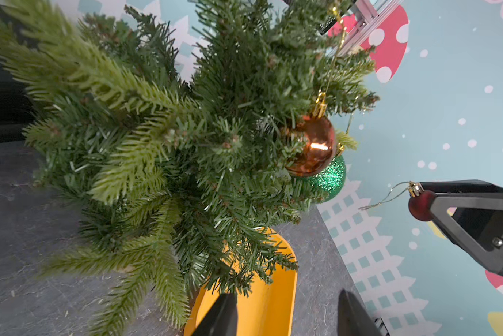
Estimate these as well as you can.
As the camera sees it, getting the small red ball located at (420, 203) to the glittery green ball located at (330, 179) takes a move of 3.3 inches to the left, 0.8 inches up and 0.2 inches back.
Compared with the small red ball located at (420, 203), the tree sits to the left in the photo.
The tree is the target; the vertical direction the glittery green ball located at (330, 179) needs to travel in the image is down.
